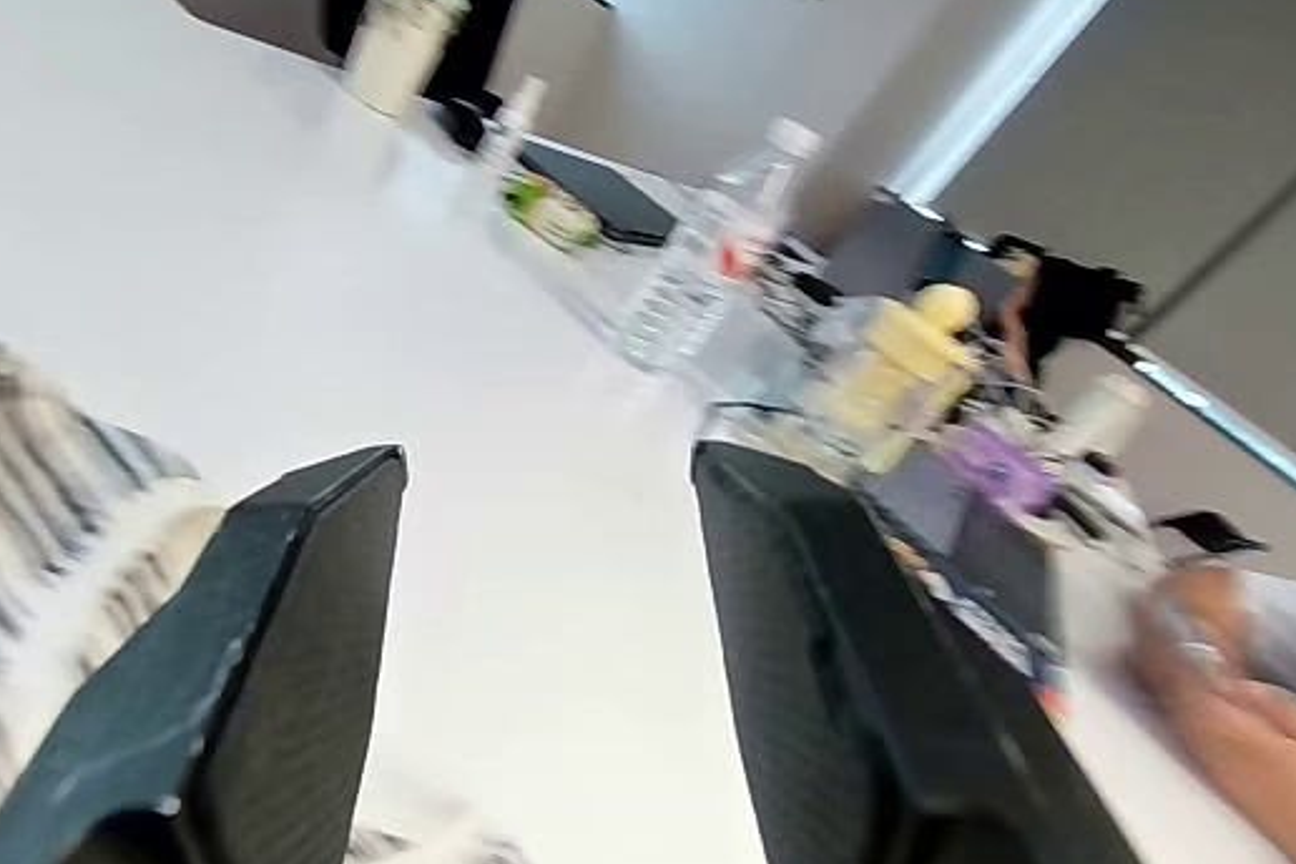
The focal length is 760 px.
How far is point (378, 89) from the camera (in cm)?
80.3
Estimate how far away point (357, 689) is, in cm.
8.2
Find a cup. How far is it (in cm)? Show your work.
Location: (400, 23)
Endpoints: (365, 18), (440, 52)
Size in the image = sqrt((440 - 365)^2 + (52 - 18)^2) = 82 px
True size ≈ 8.0 cm
Depth = focal length * true size / size in the image = 760 * 8.0 / 82 = 74.1 cm
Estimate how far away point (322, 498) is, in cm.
7.7
